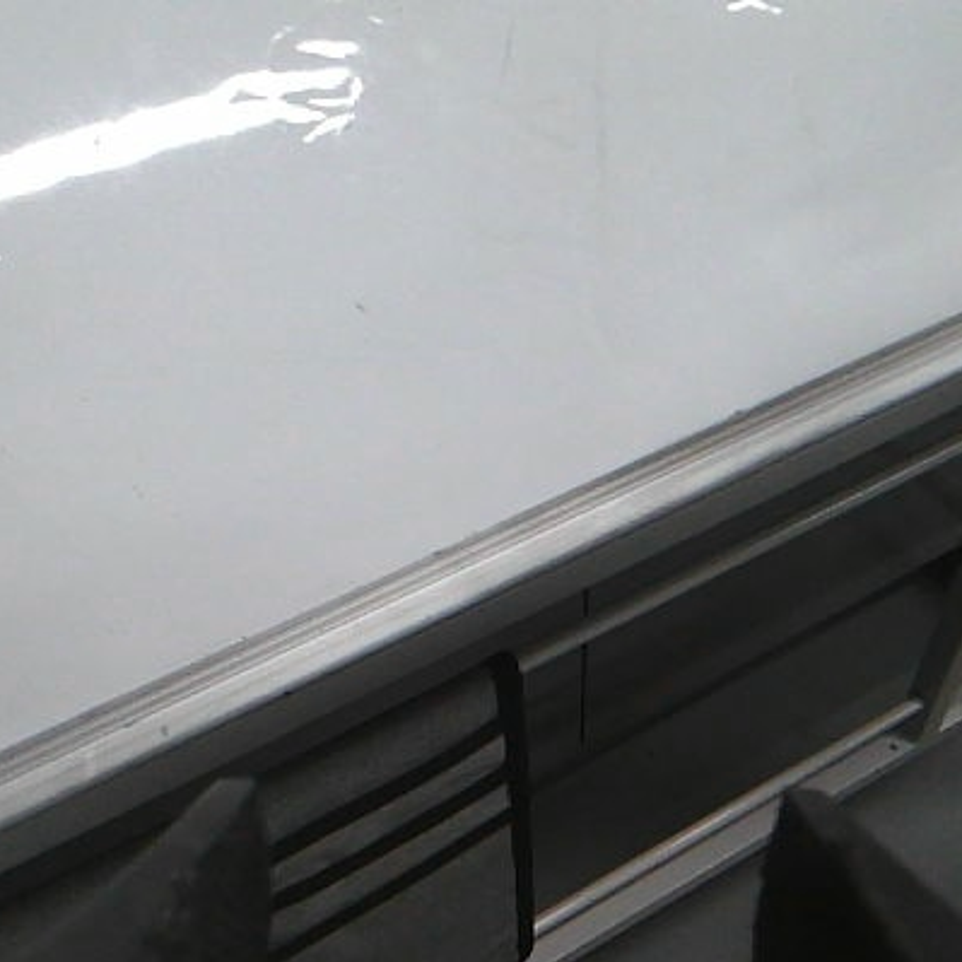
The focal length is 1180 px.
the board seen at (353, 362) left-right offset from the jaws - left 1.7 inches
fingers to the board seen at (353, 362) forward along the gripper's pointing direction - 8.8 inches
